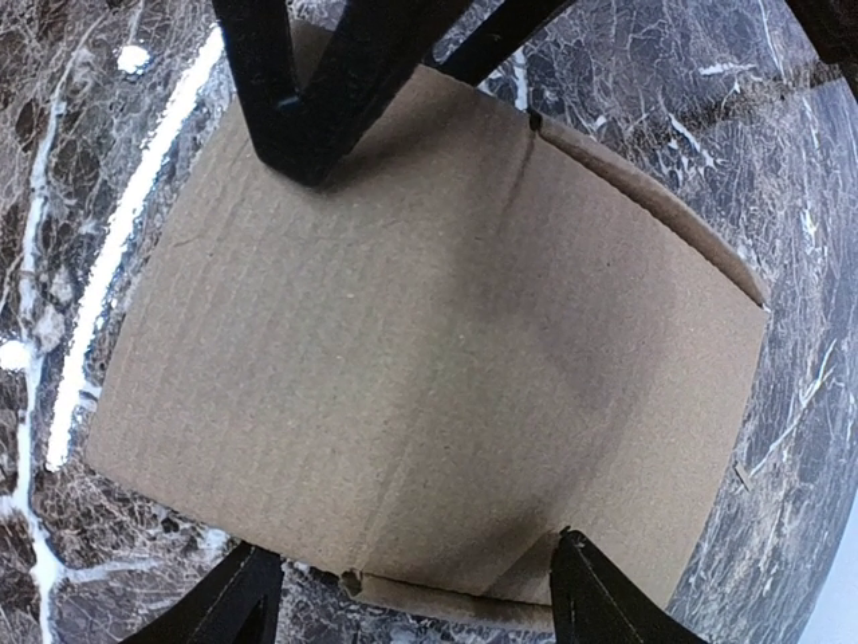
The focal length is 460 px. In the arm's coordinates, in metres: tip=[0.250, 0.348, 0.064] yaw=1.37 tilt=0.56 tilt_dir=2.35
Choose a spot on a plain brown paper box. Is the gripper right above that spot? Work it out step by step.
Plain brown paper box: pixel (475, 348)
Going straight down, the gripper lands at: (418, 556)
Error right in the image: about 0.009 m
Error up in the image: about 0.047 m
Image right, in the arm's axes = (cos(yaw), sin(yaw)) = (cos(1.37), sin(1.37)) = (0.199, 0.980)
Image up, in the arm's axes = (-sin(yaw), cos(yaw)) = (-0.980, 0.199)
Move = error right * image right + error up * image up = 0.009 * (0.199, 0.980) + 0.047 * (-0.980, 0.199) = (-0.044, 0.018) m
Target = tip + move = (0.250, 0.348) + (-0.044, 0.018) = (0.206, 0.366) m
Distance to move = sqrt((-0.044)^2 + 0.018^2) = 0.048 m
Lined up (within 0.02 m)? 0.048 >= 0.02, so no
